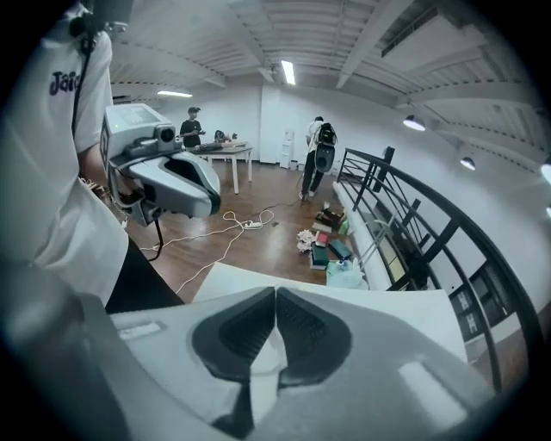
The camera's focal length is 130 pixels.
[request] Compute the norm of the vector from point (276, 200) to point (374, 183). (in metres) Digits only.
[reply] 2.78
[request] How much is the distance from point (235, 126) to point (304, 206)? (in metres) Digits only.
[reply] 3.80
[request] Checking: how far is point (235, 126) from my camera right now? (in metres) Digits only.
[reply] 3.69
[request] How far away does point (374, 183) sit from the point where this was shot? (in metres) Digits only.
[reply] 2.94
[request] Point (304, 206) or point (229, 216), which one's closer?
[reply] point (229, 216)
